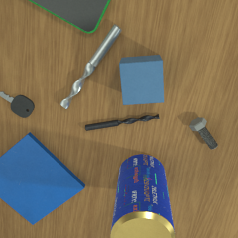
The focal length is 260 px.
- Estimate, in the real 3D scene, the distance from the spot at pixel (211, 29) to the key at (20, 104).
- 254 mm
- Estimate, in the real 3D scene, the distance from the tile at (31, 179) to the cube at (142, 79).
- 223 mm
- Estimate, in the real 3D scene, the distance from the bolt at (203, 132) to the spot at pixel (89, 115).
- 149 mm
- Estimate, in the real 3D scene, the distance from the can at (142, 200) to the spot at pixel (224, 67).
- 185 mm
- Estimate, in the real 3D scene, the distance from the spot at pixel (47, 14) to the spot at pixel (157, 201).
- 243 mm
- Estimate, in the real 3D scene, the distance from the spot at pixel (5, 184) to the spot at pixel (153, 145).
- 222 mm
